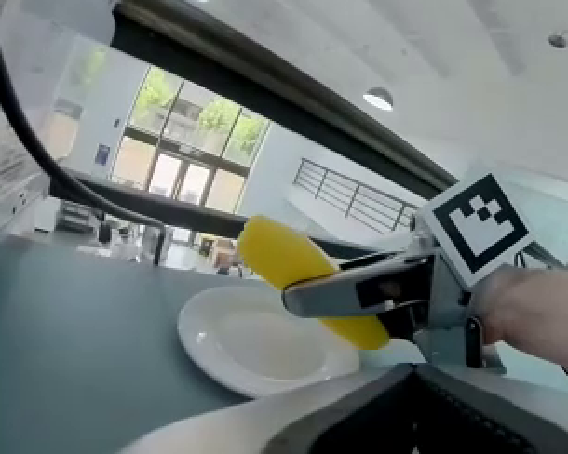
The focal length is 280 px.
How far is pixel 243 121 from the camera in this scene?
711.0 cm

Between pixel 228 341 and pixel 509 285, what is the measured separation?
0.753 ft

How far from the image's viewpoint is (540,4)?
5.599 feet

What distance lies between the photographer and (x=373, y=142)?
1.375 feet

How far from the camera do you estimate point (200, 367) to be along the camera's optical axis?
200 millimetres

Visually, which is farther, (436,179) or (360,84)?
(360,84)

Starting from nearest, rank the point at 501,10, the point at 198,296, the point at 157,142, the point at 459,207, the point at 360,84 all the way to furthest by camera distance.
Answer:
the point at 459,207 → the point at 198,296 → the point at 501,10 → the point at 360,84 → the point at 157,142

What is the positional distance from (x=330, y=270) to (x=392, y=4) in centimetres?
477.3

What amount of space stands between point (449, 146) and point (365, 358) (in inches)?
198.00

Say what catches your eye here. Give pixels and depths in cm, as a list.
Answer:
- cob (287, 263): 22.9 cm
- plate (244, 348): 23.1 cm

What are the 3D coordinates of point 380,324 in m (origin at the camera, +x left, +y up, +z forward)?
(-0.078, -0.085, 0.224)

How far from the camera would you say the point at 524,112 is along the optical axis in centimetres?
298.8

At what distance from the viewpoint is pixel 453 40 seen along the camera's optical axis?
3276 mm

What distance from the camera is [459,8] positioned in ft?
8.646

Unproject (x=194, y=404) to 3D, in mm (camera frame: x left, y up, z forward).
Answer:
(62, -106, 168)

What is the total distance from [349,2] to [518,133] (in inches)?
132.69

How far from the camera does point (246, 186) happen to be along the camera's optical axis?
724.2 centimetres

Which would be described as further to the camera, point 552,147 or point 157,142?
point 157,142
